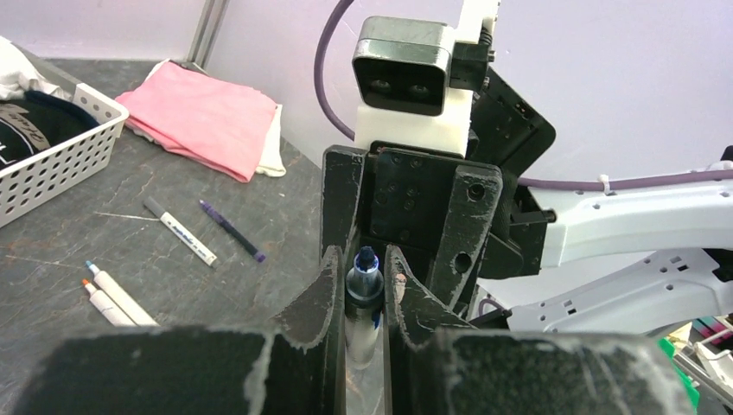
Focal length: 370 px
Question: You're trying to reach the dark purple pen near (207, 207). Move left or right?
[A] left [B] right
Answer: [A] left

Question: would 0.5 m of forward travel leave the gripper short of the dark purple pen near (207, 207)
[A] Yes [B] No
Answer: [B] No

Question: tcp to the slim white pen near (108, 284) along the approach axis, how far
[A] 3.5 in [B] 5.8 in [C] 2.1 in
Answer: [A] 3.5 in

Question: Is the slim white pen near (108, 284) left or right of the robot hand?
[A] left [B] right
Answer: [A] left

